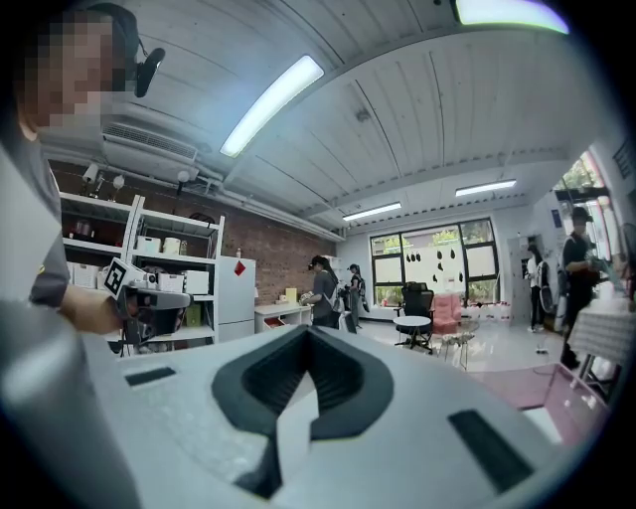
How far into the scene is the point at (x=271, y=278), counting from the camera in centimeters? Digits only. 316
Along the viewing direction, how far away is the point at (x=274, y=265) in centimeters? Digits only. 325
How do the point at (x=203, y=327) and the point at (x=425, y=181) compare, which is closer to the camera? point at (x=203, y=327)
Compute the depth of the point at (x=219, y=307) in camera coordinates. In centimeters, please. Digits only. 169
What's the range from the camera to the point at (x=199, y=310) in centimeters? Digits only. 162
